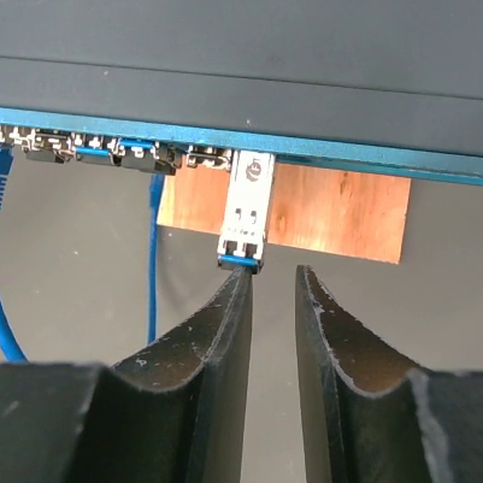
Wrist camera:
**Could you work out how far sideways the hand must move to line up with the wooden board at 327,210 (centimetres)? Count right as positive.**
4

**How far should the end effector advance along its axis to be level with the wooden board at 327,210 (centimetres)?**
19

